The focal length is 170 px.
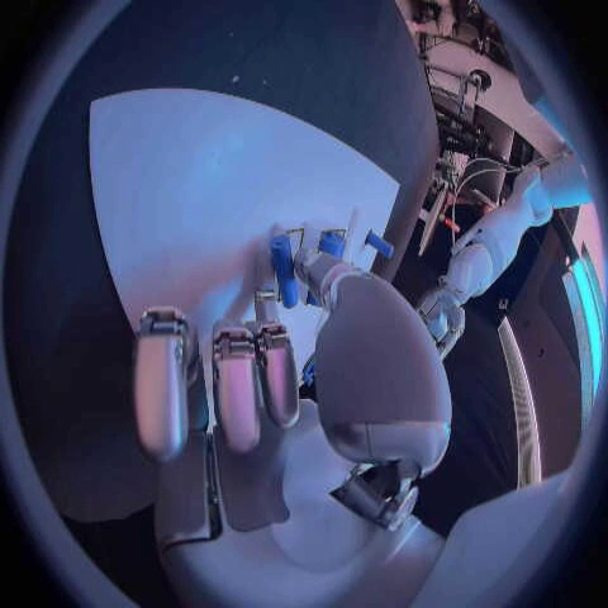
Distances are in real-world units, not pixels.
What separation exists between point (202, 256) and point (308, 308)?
0.494 feet

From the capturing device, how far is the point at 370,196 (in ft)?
0.687

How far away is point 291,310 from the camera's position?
19.7cm

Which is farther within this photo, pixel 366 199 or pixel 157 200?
pixel 366 199

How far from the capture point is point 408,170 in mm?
272

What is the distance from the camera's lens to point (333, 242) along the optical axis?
0.145m

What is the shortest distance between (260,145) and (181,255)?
2.87 inches

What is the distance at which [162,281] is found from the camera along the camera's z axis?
0.082 meters

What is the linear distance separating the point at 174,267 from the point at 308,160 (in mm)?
116

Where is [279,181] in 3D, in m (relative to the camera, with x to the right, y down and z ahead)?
(-0.015, -0.070, 0.110)

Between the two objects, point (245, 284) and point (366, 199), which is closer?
point (245, 284)

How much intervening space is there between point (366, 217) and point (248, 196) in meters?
0.186

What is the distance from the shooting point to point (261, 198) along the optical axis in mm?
107

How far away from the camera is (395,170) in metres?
0.231

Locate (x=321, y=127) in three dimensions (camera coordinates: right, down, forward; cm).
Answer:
(1.7, -11.3, 10.9)

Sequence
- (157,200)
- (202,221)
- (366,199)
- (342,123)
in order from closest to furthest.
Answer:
(157,200), (202,221), (342,123), (366,199)

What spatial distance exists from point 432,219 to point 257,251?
160.4cm

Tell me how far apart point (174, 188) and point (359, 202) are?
0.649 feet

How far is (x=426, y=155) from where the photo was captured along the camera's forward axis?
32.3 cm

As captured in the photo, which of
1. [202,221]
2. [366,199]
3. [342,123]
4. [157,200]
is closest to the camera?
[157,200]

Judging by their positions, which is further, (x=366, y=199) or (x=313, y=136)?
(x=366, y=199)

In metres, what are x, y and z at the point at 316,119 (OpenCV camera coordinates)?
(0.013, -0.114, 0.102)

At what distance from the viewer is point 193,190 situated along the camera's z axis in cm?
7.4
